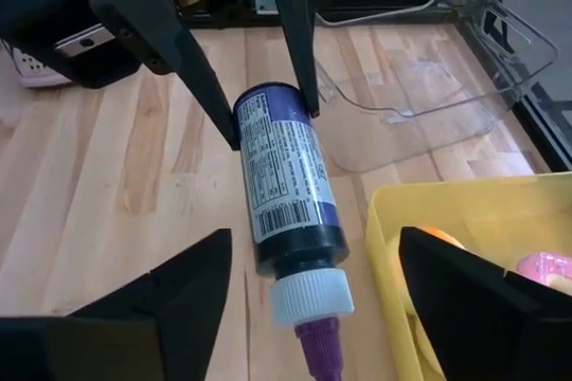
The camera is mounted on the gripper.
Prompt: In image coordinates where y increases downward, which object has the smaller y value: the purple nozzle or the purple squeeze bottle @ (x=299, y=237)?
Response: the purple squeeze bottle

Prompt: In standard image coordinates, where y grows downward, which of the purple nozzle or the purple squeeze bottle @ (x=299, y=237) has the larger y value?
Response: the purple nozzle

